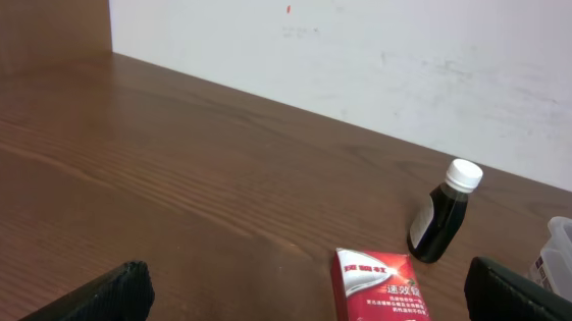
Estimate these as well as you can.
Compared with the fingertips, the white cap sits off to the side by 154 millimetres to the right.
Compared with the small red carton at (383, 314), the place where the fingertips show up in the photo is higher.
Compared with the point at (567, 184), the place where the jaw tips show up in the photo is lower.
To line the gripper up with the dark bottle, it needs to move 139 millimetres to the right.
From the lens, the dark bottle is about 330 millimetres away.
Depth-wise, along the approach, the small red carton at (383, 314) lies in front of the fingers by 98 millimetres.
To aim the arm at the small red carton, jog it 62 millimetres to the right and 139 millimetres down.
